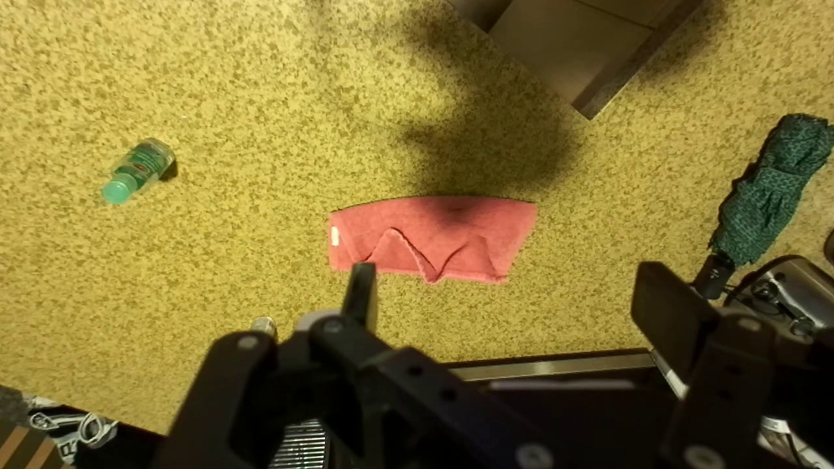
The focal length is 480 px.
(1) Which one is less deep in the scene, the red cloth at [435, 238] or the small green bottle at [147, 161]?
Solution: the small green bottle
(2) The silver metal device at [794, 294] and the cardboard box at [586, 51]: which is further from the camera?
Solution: the silver metal device
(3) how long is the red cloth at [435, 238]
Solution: 260 mm
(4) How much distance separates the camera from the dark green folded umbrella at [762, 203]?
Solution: 619 mm
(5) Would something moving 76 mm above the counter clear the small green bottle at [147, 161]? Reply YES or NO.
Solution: NO
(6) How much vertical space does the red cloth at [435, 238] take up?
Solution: 32 mm
